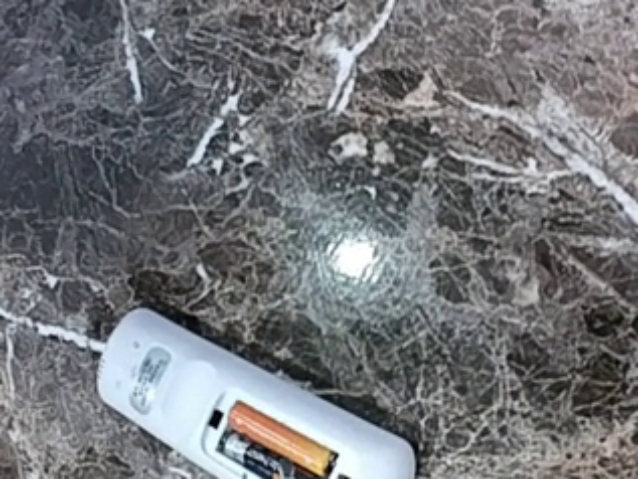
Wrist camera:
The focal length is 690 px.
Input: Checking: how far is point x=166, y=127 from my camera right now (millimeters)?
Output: 324 mm from the camera.
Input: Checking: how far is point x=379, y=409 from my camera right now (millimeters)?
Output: 244 mm from the camera.
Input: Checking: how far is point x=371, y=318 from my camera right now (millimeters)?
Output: 254 mm from the camera.
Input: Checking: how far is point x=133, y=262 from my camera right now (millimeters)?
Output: 310 mm from the camera.
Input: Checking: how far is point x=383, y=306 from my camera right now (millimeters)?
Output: 254 mm from the camera.
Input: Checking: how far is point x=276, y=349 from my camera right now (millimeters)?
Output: 267 mm from the camera.
